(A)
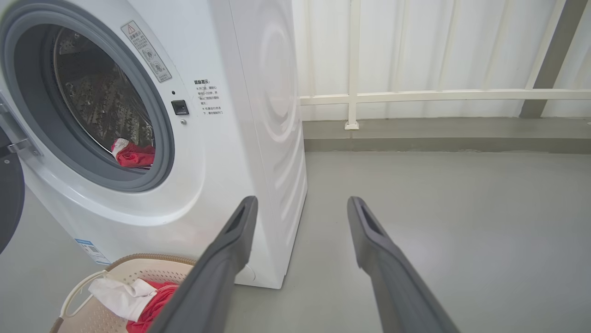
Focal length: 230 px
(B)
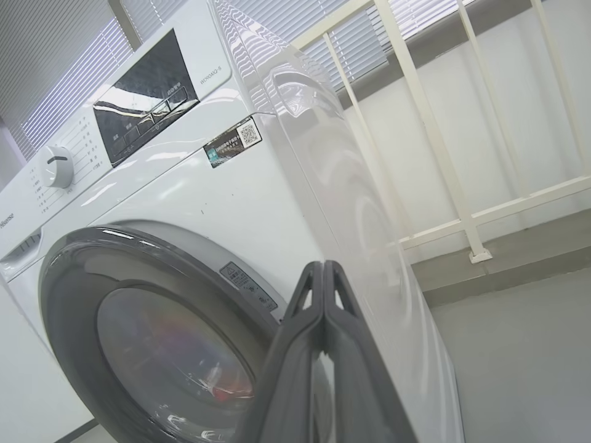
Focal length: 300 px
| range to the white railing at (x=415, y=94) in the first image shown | 44.1 inches |
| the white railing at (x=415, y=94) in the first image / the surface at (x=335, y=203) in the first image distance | 28.9 inches |
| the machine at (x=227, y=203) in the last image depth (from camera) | 13.0 inches |
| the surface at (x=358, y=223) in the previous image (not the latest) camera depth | 3.7 inches |
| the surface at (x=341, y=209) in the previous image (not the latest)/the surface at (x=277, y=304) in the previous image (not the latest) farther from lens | the surface at (x=341, y=209) in the previous image (not the latest) |
